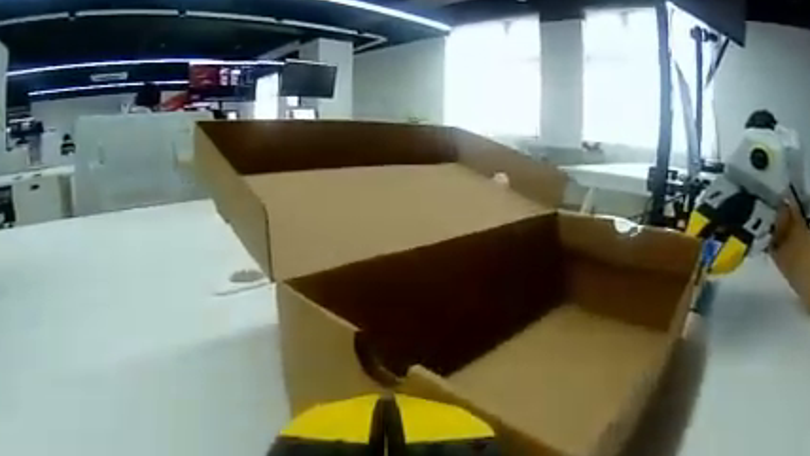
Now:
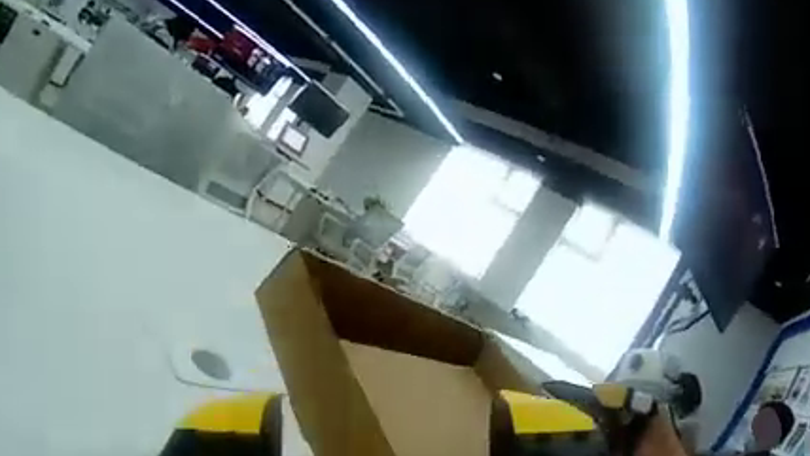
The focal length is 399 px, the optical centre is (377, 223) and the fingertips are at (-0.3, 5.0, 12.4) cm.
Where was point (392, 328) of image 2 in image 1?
[334, 155]
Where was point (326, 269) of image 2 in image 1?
[222, 128]
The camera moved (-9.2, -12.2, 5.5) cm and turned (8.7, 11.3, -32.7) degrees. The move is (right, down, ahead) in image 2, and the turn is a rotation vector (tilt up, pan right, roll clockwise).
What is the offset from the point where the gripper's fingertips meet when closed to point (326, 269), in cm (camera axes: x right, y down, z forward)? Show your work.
Same point in image 1: (222, 128)
Lens distortion: too large to triangulate
Estimated depth ≈ 20.8 cm
Right of the camera = (x − centre x) × depth ÷ focal length = (326 − 377) × 20.8 ÷ 399 = -2.7 cm
Down from the camera = (y − centre y) × depth ÷ focal length = (269 − 223) × 20.8 ÷ 399 = 2.4 cm
From the fingertips = (right, down, depth) − fingertips = (-2.7, 2.4, 20.8) − (-0.3, 5.0, 12.4) = (-2.4, -2.6, 8.4) cm
Between the fingers? no
